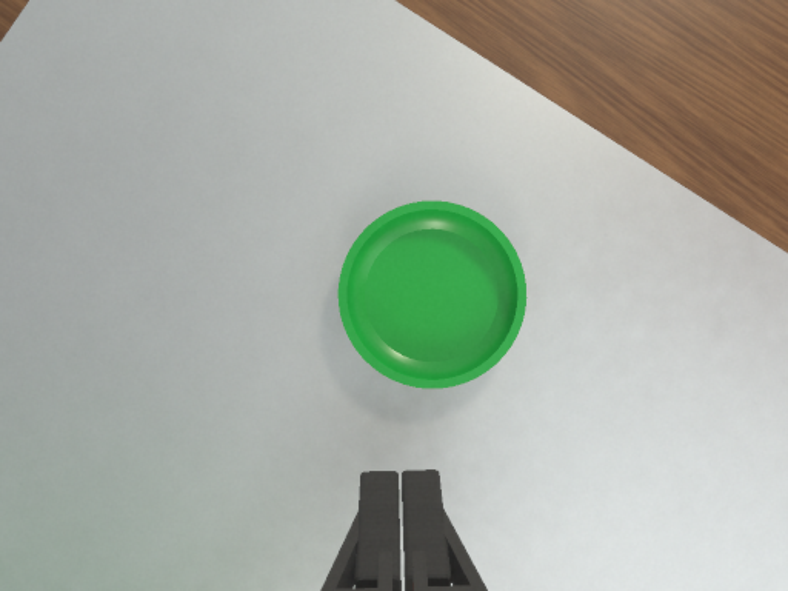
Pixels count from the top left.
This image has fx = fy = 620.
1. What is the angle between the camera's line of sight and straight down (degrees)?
3
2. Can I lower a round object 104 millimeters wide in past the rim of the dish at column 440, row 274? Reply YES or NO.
NO
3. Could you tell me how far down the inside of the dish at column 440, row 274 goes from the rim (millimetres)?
8
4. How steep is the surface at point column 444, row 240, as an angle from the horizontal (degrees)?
0
